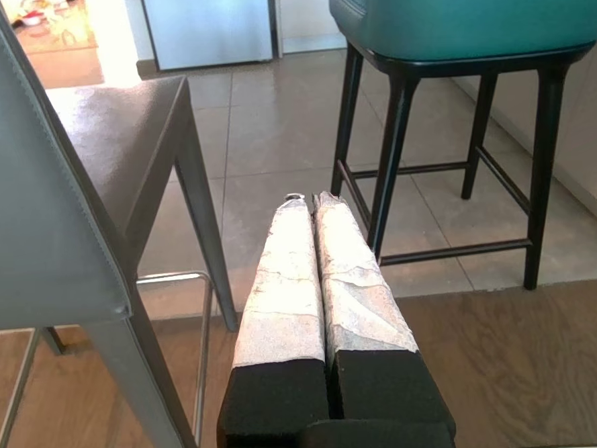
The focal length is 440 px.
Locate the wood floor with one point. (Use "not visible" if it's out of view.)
column 546, row 365
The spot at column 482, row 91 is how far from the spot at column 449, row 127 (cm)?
Estimated: 63 cm.
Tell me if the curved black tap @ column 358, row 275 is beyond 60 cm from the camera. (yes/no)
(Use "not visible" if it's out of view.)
not visible
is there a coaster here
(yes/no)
no
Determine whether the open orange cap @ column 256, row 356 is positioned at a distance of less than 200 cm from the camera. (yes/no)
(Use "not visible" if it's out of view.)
not visible
